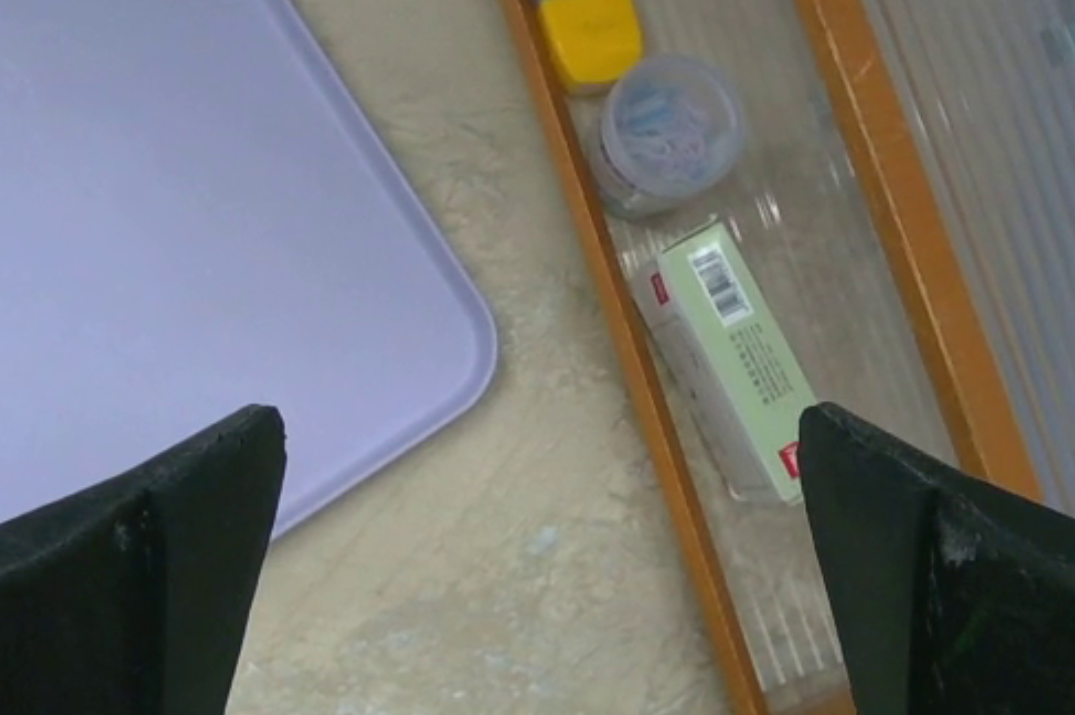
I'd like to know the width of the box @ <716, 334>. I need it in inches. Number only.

1.8

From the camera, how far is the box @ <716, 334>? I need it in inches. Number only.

13.5

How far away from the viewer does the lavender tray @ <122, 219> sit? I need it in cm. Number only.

34.5

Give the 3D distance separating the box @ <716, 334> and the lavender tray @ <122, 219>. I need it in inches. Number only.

9.5

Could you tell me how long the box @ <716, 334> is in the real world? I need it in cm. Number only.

11.1

